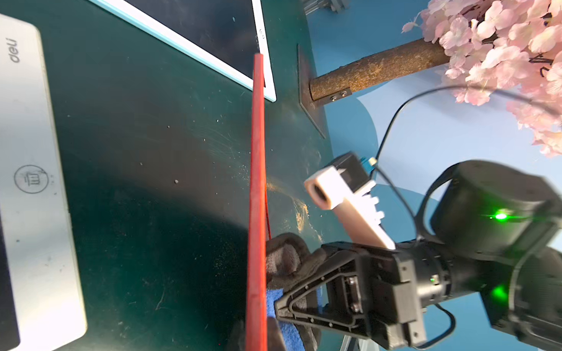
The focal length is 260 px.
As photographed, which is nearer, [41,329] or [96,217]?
[41,329]

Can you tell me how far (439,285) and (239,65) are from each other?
0.941 feet

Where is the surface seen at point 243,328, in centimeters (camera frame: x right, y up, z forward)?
(-1.3, -4.8, 8.5)

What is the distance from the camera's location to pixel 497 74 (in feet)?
1.38

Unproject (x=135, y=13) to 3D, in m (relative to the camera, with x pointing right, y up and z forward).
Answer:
(-0.108, 0.111, 0.178)

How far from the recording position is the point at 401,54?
472mm

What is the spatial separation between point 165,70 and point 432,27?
0.44 meters

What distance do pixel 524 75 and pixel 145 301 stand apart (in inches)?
21.17

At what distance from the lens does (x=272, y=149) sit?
35.3 centimetres

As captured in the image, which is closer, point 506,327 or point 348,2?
point 506,327

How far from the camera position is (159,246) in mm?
171

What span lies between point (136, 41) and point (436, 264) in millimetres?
301

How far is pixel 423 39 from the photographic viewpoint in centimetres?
46.2

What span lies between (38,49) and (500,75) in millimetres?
544

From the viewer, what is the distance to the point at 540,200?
0.20 m

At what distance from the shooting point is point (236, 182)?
0.864ft

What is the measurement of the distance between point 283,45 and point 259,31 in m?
0.10

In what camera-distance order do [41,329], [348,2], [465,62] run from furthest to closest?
[348,2]
[465,62]
[41,329]

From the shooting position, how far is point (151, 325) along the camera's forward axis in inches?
6.17

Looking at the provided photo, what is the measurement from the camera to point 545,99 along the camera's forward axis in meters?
0.41

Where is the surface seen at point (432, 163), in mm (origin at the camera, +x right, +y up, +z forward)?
(332, 23, 615)

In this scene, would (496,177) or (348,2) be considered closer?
(496,177)

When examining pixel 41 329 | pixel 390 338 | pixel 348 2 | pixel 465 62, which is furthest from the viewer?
pixel 348 2
